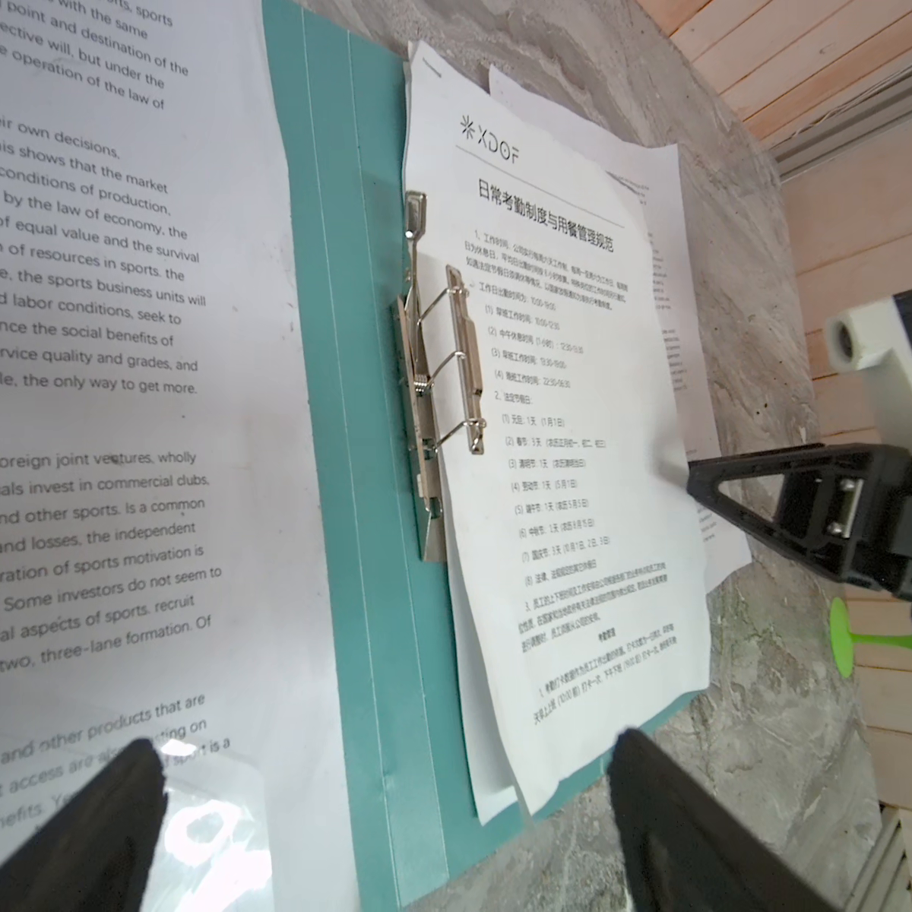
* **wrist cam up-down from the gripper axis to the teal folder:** Down by 10 centimetres.
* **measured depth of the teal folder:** 18 centimetres.
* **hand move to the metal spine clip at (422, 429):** Right by 2 centimetres; up by 1 centimetre; forward by 12 centimetres.
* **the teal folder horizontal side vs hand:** Right.
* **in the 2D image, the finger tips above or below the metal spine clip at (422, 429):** Below.
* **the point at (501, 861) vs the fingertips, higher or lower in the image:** Lower.
